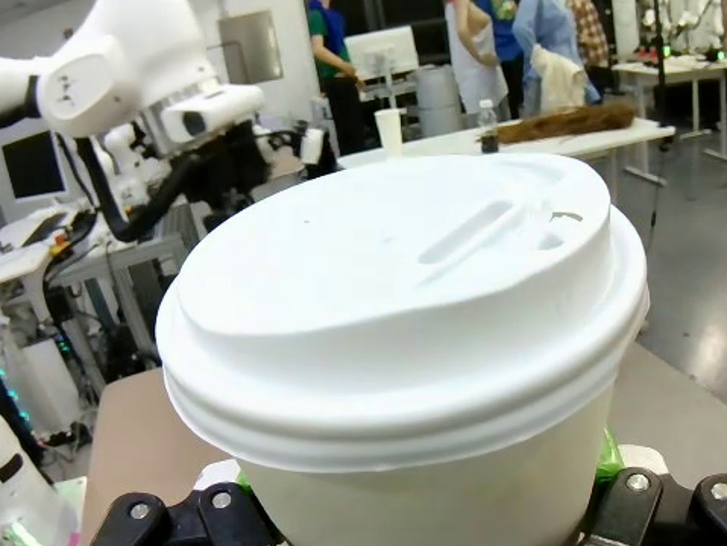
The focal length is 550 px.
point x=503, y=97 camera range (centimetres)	312.9
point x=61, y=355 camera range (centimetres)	228.7
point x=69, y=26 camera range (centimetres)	510.8
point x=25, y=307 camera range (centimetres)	218.3
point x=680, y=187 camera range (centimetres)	355.3
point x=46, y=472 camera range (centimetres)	206.4
